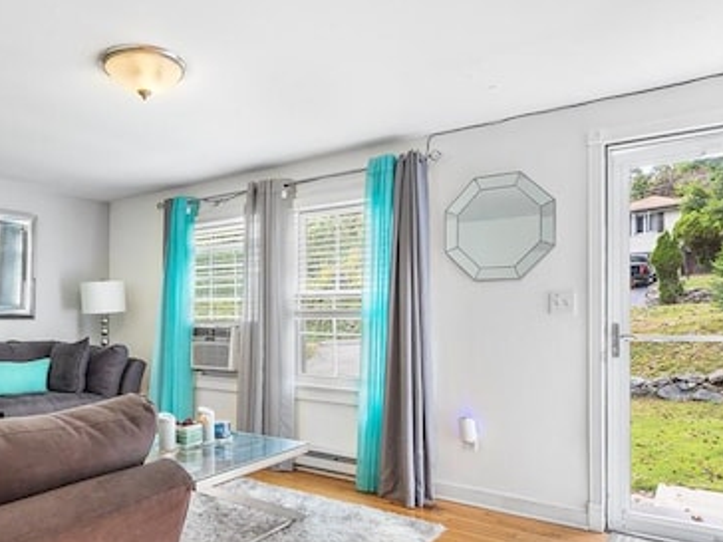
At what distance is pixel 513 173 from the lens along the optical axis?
11.1 feet

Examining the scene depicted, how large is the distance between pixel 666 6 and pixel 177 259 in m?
3.61

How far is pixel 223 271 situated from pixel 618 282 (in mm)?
2831

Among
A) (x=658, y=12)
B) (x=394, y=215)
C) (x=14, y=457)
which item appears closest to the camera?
(x=14, y=457)

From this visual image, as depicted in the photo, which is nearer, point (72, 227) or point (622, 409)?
point (622, 409)

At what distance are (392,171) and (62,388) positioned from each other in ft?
9.72

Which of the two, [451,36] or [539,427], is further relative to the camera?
[539,427]

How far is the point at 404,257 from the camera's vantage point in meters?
3.46

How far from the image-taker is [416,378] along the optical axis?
133 inches

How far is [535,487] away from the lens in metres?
3.20

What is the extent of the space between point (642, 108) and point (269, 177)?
7.92 ft

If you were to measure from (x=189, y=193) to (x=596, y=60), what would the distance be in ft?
10.7

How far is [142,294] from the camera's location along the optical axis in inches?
195

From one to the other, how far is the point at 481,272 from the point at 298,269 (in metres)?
1.36

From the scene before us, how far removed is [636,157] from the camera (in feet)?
10.4

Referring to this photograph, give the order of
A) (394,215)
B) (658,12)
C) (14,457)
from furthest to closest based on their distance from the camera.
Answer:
(394,215)
(658,12)
(14,457)

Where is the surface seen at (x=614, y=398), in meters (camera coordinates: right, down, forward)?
(1.31, 0.68, 3.12)

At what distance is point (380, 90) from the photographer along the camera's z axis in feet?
9.42

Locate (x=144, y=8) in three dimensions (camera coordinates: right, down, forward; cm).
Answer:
(-82, -98, 197)

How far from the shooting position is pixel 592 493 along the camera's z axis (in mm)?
3050

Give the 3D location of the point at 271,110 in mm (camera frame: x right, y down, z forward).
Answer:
(-524, -900, 3058)

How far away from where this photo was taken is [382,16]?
2161 millimetres

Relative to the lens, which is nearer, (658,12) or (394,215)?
(658,12)
